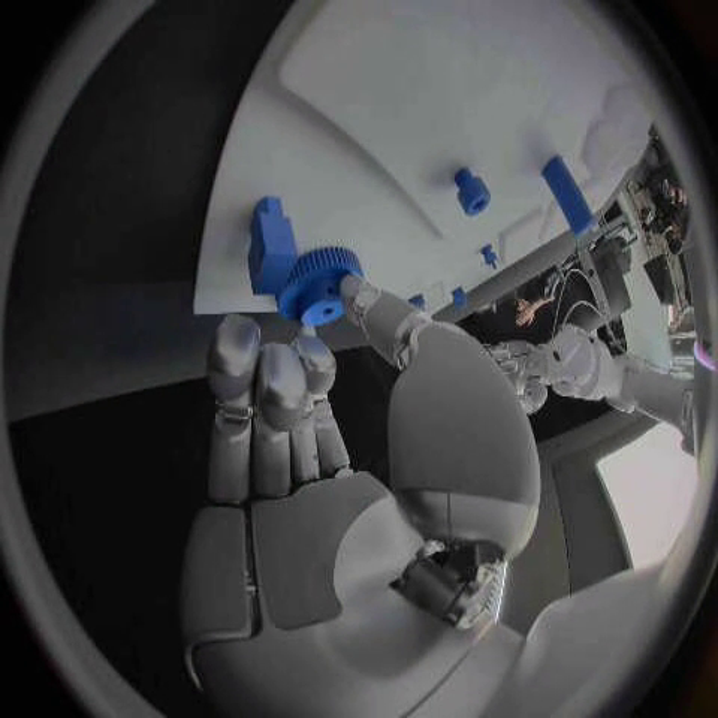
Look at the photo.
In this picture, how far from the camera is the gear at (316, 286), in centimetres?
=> Approximately 11.7 cm.
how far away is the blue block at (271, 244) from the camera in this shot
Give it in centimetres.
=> Close to 6.1 cm.
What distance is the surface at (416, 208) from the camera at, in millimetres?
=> Approximately 103 mm.
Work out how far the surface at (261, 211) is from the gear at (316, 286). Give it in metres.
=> It's about 0.054 m.
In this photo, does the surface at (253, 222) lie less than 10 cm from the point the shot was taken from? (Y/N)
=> Y
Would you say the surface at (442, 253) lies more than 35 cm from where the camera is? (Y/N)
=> N
